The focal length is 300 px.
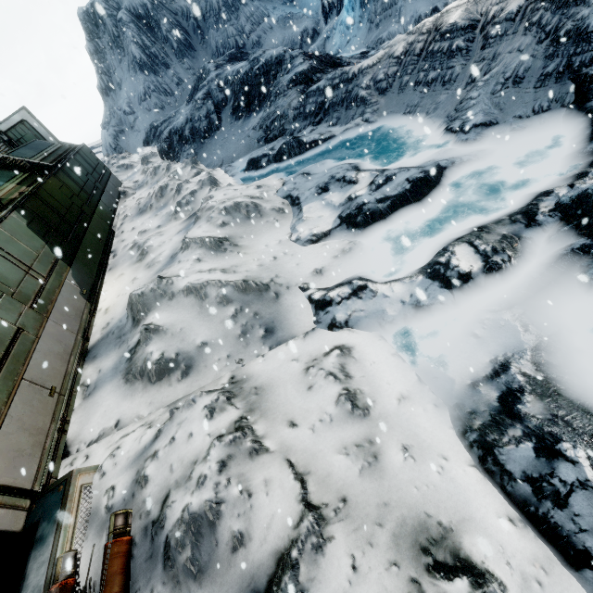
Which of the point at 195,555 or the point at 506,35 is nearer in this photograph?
the point at 195,555

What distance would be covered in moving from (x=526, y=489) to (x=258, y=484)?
2717 mm

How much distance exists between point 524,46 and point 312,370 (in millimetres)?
9651

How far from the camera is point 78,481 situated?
442cm

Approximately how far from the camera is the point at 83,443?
5.19m

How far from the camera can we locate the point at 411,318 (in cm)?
500

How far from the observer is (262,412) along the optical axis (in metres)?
4.21

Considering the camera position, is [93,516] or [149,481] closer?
[149,481]

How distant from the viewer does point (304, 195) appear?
8828 mm

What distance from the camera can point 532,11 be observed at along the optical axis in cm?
763

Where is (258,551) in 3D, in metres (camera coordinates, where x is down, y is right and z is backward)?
(2.54, -0.38, -2.95)

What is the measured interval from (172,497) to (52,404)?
12.5ft

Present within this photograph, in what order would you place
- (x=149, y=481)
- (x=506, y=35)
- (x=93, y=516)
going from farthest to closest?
(x=506, y=35) → (x=93, y=516) → (x=149, y=481)

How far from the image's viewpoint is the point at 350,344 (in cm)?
495

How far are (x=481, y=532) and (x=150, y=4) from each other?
39.7 metres

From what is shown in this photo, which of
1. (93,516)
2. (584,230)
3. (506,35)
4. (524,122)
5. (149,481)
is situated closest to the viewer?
(149,481)

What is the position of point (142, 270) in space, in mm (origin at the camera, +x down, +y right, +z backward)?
(-796, -4650, -8938)

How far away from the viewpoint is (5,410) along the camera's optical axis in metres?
4.79

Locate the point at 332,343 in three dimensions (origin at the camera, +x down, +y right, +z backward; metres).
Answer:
(0.80, 0.61, -5.08)

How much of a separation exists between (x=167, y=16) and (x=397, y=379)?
37620mm

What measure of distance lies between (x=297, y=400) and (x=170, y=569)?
88.2 inches

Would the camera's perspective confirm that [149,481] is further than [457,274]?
No

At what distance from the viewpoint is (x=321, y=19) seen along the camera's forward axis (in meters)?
25.0
